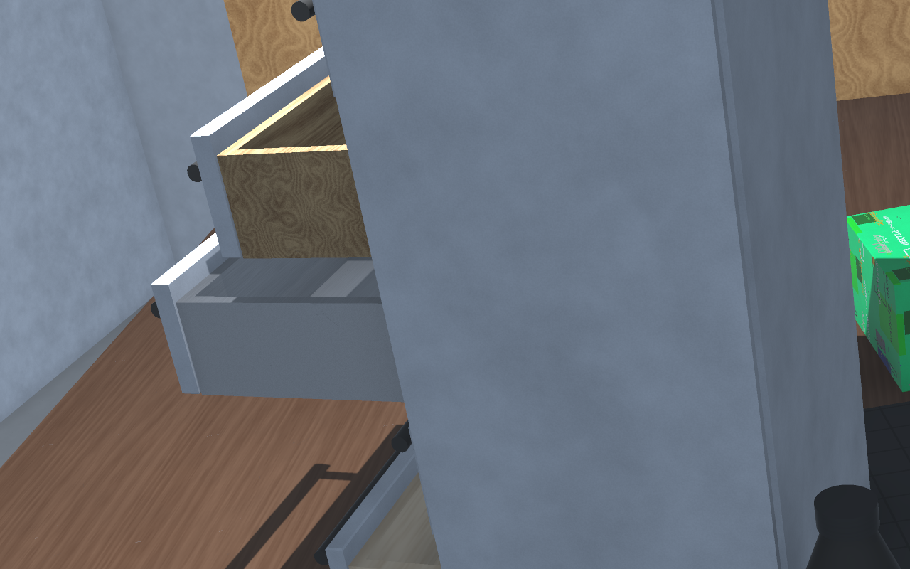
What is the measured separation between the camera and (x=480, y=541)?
0.823 metres

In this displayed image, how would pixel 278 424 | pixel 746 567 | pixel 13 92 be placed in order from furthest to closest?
pixel 13 92, pixel 278 424, pixel 746 567

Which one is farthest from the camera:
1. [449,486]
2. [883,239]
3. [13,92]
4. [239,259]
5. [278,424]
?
[13,92]

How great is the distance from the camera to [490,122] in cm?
70.7

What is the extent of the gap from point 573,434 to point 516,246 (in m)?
0.107

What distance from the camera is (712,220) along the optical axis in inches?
27.00

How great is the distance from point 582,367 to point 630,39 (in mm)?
172

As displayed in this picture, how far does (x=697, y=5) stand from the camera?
0.644m

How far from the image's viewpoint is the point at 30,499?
1.206 meters

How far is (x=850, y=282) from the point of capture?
3.019ft

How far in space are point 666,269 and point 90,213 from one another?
3.385m

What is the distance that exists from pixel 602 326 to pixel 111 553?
52.6 centimetres

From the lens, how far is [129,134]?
4.074 m

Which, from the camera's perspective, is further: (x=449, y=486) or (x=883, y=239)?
(x=883, y=239)

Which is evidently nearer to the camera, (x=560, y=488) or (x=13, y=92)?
(x=560, y=488)

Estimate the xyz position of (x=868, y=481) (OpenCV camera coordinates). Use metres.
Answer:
(0.269, 0.128, 0.978)

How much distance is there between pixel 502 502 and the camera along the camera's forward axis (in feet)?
2.643

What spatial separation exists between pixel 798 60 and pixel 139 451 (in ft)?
2.258

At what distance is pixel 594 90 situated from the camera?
680mm

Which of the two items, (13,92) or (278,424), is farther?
(13,92)

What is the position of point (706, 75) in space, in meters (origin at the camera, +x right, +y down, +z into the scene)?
(0.110, -0.091, 0.656)

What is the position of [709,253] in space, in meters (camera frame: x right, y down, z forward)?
(0.117, -0.014, 0.694)

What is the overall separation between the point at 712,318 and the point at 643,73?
4.83 inches
